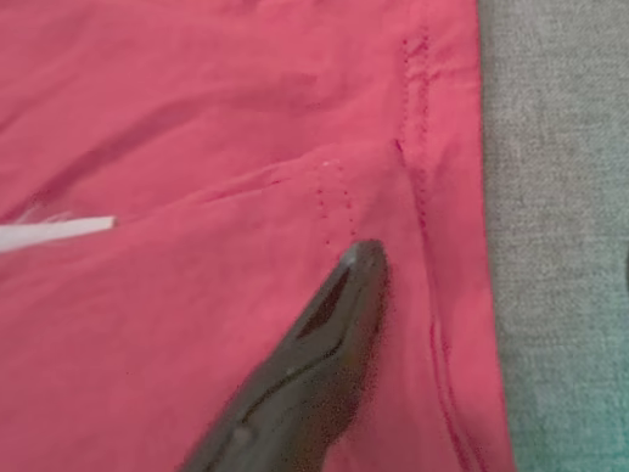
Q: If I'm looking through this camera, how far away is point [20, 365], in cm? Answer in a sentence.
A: The estimated depth of point [20, 365] from the camera is 11.8 centimeters.
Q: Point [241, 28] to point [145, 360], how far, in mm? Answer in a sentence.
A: The direct distance between point [241, 28] and point [145, 360] works out to 79 millimeters.
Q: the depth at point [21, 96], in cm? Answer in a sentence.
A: Point [21, 96] is at a depth of 15.7 centimeters.
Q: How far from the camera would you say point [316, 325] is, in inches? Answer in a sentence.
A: The z-distance from the camera to point [316, 325] is 3.6 inches.
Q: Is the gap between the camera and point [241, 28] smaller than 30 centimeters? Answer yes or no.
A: Yes.
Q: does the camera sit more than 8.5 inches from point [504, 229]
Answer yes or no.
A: No.
